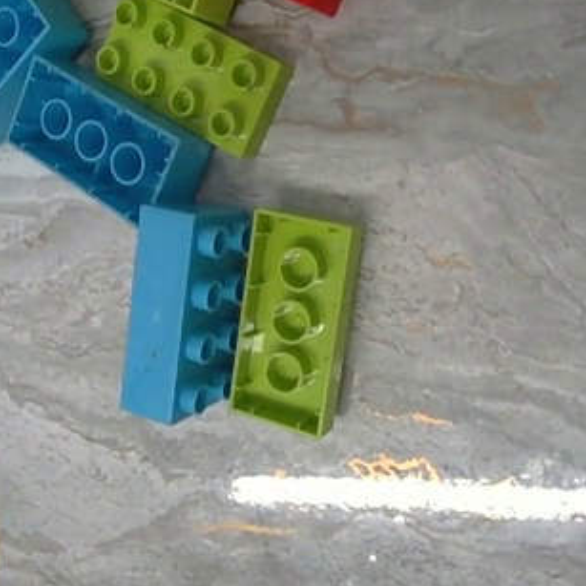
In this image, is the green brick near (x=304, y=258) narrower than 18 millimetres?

No

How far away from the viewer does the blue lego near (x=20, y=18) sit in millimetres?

About 245 millimetres

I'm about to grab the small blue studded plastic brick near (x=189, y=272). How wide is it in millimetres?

About 35 millimetres

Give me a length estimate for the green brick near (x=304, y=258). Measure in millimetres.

About 63 millimetres

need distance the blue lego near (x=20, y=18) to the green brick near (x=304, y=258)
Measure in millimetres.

About 125 millimetres

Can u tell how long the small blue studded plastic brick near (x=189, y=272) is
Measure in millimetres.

About 63 millimetres

